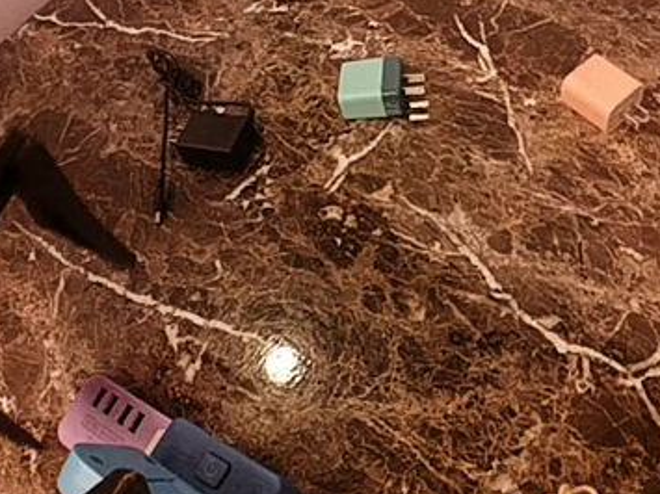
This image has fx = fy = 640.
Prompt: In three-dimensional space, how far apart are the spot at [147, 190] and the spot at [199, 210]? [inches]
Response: 2.1 in

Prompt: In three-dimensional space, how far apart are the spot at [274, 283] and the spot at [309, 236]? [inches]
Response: 1.5 in

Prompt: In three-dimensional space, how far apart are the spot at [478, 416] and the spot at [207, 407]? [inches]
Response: 6.2 in

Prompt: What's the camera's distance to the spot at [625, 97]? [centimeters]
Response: 38.0 cm

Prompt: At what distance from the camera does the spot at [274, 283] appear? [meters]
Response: 0.401 m

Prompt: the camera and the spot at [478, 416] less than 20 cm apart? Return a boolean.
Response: False

